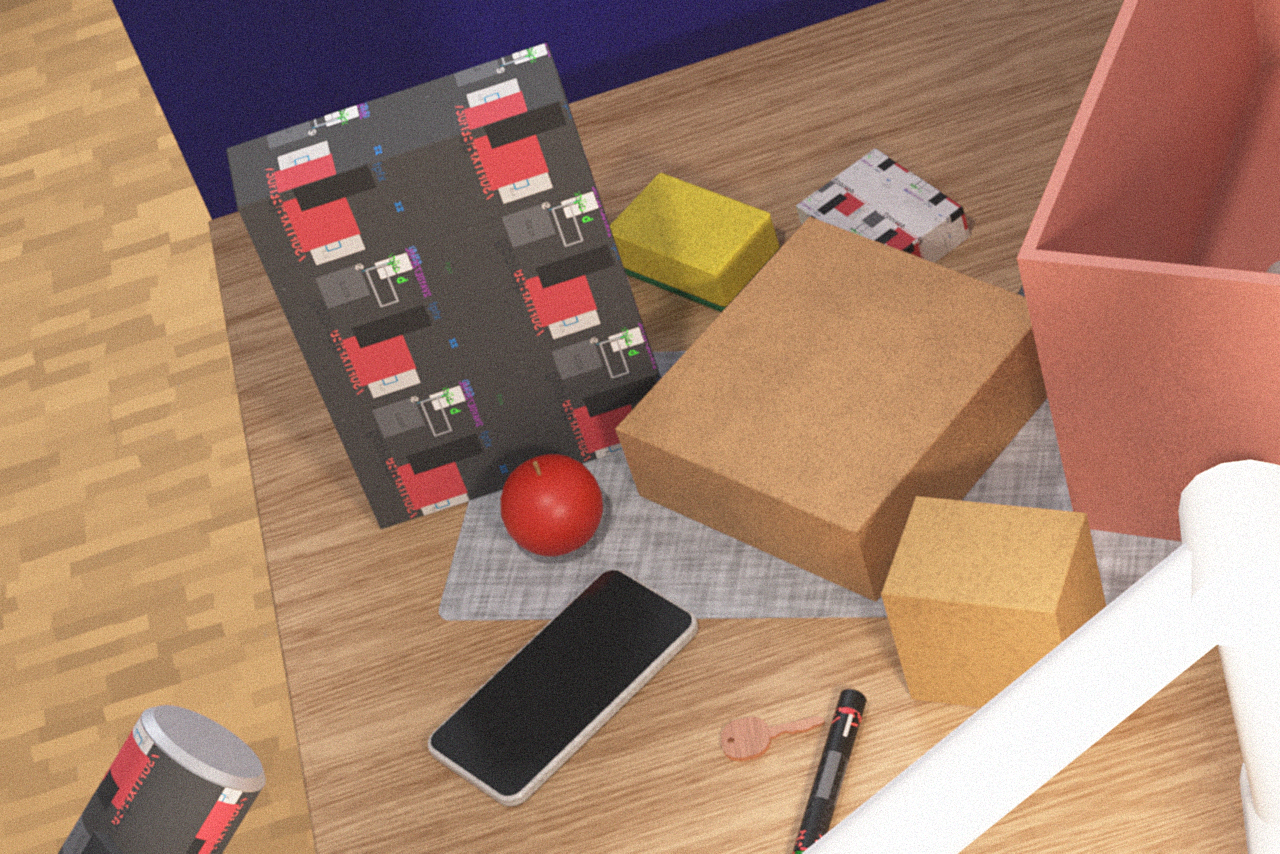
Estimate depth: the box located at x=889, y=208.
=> 212 centimetres
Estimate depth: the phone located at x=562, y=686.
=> 194 centimetres
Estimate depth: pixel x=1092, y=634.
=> 140 centimetres
